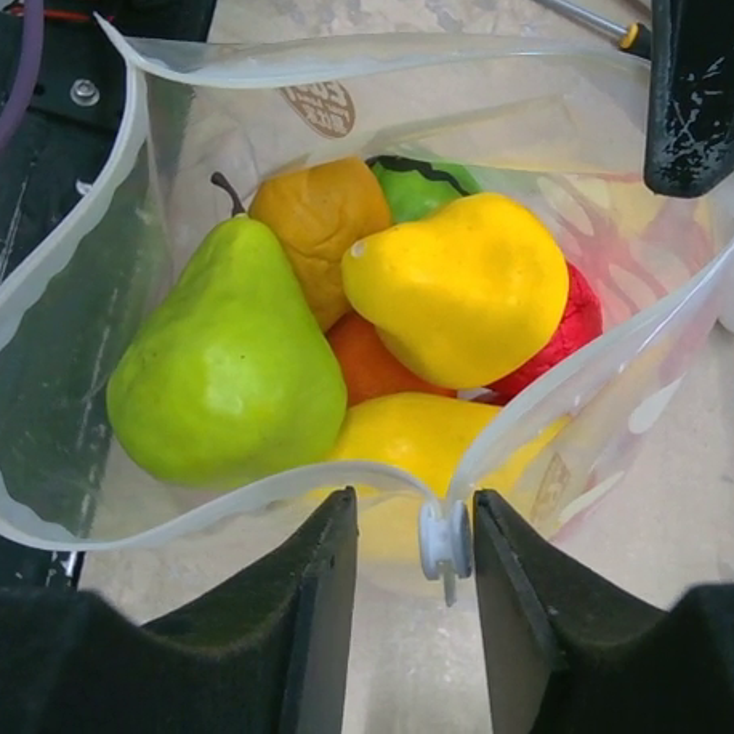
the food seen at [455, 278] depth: 22.6 cm.
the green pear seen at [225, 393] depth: 19.8 cm.
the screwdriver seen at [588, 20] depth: 49.4 cm.
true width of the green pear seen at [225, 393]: 6.6 cm.
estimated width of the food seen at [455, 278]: 6.8 cm.
